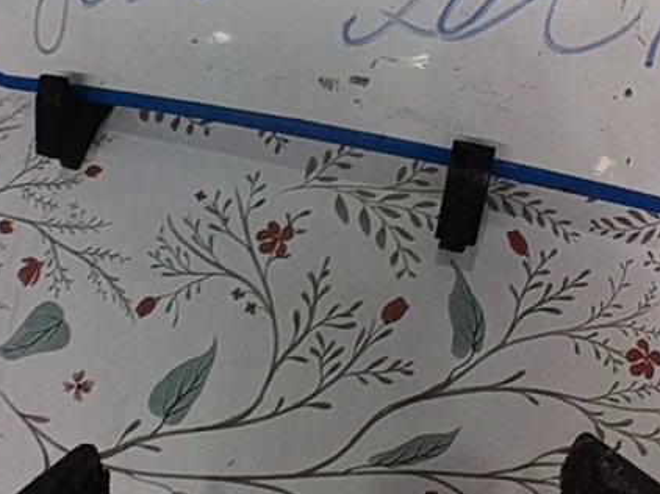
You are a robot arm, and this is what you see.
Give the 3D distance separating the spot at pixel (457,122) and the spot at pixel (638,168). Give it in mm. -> ~63 millimeters.
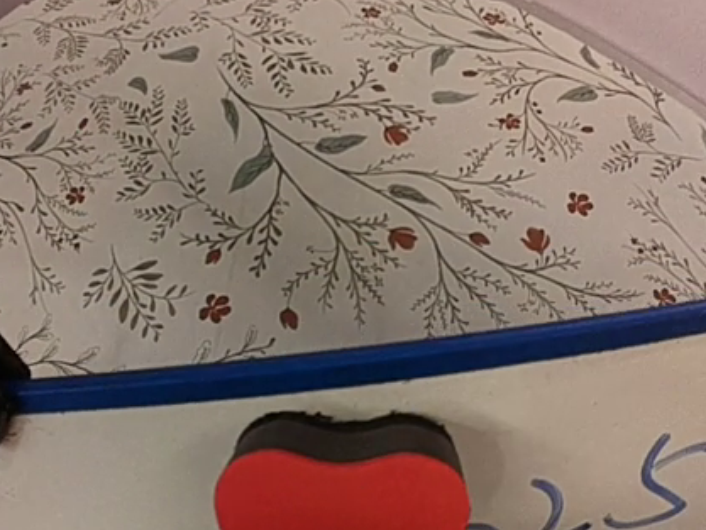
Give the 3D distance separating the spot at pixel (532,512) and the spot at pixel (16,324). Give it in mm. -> ~292 millimeters.
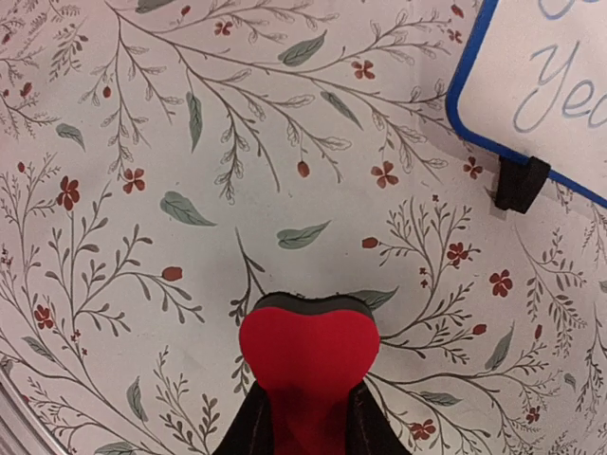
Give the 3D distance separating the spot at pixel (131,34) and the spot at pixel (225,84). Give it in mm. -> ~82 millimeters.
